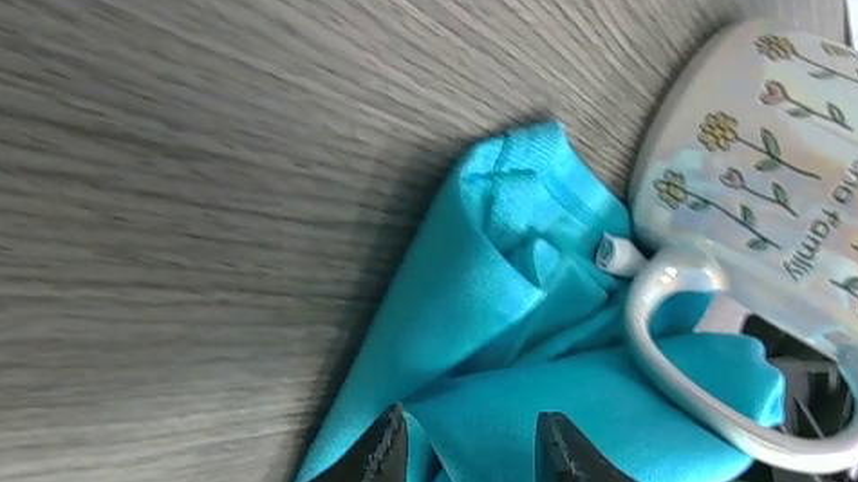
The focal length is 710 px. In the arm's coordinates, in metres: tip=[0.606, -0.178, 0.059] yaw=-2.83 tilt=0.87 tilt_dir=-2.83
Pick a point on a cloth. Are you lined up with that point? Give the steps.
Cloth: at (495, 329)
Where the gripper would land, going straight down: (401, 363)
Gap right in the picture ≈ 0.019 m
Gap up in the picture ≈ 0.002 m
Picture right, in the arm's axes = (cos(yaw), sin(yaw)) = (cos(-2.83), sin(-2.83)) = (-0.952, -0.307)
Picture up, in the arm's axes = (-sin(yaw), cos(yaw)) = (0.307, -0.952)
Move = gap right * picture right + gap up * picture up = 0.019 * (-0.952, -0.307) + 0.002 * (0.307, -0.952) = (-0.017, -0.008) m
New position = tip + move = (0.606, -0.178) + (-0.017, -0.008) = (0.589, -0.186) m
Length of the move = sqrt((-0.017)^2 + (-0.008)^2) = 0.019 m
Lined up (within 0.02 m)? 0.019 < 0.02, so yes
